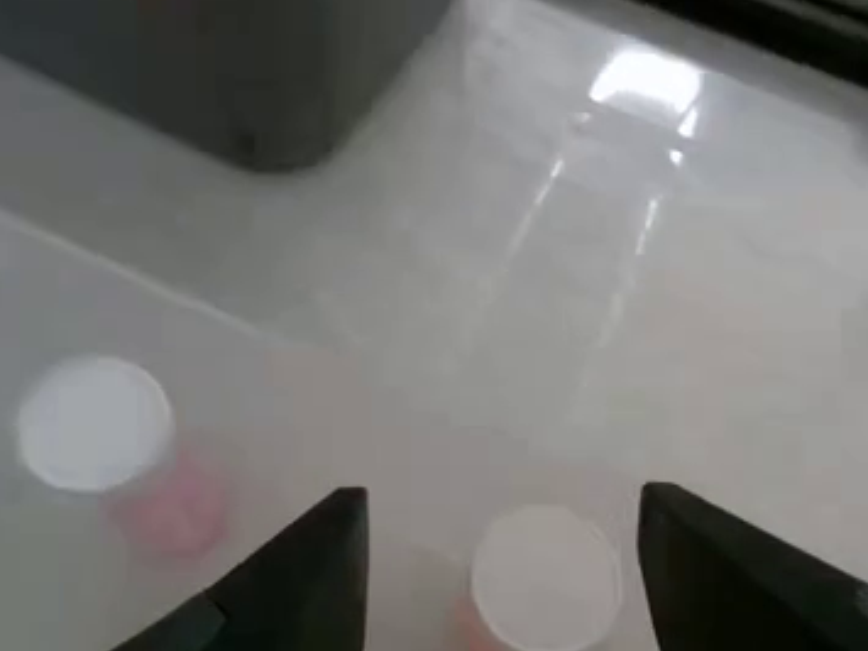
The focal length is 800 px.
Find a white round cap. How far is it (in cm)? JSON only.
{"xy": [94, 422], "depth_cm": 14.7}
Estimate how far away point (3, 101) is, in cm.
25.7
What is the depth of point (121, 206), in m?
0.242
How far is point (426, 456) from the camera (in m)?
0.213
